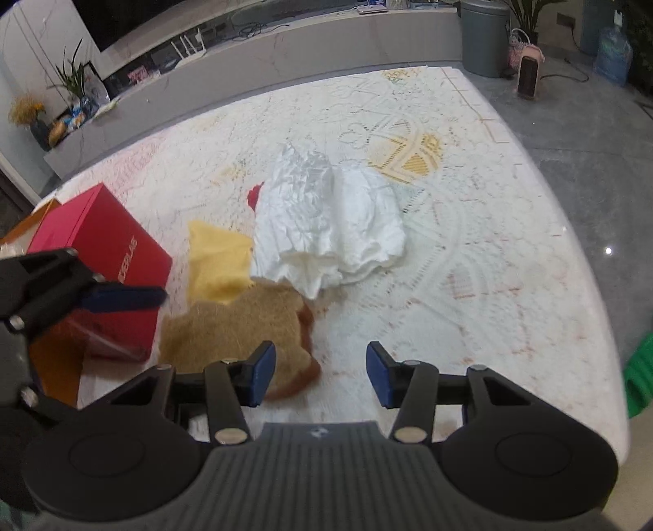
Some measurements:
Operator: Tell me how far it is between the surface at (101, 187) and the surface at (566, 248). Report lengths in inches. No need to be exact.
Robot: Approximately 15in
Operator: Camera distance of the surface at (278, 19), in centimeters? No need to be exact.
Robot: Approximately 128cm
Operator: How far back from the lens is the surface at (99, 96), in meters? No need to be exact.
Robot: Approximately 1.46m
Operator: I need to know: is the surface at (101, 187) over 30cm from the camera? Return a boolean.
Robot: False
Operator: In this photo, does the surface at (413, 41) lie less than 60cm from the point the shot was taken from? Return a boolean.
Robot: False
